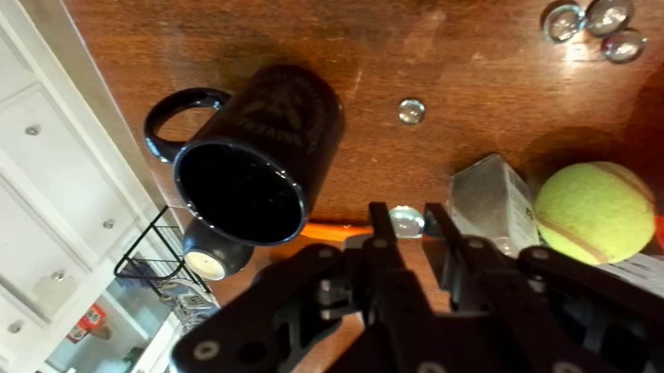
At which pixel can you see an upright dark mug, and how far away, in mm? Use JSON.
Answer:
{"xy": [298, 119], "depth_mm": 222}

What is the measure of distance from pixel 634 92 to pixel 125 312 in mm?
1924

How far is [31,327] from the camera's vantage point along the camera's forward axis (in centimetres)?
124.8

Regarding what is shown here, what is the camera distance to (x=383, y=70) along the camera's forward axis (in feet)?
0.811

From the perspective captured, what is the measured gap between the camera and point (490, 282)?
0.099 meters

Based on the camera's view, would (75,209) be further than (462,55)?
Yes

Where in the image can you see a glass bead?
(411,111)

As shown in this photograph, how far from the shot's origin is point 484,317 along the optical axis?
0.095 meters

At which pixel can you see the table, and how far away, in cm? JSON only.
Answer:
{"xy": [368, 161], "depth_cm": 29.8}

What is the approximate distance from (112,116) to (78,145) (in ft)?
0.518

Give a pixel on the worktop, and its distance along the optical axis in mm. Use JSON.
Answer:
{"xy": [384, 57], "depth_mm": 241}

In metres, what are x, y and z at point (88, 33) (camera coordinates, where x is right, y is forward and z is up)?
(-0.184, 0.286, 0.116)

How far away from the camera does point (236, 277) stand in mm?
465

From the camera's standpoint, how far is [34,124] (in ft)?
4.118

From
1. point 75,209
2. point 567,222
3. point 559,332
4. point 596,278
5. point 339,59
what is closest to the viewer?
point 559,332

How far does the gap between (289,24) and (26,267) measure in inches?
56.38

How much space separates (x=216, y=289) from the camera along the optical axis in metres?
0.497

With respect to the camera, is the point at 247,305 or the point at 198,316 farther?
the point at 198,316

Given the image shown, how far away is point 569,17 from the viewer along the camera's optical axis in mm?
200

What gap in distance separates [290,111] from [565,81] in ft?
0.531

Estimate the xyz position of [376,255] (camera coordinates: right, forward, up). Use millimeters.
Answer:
(13, 120, -21)
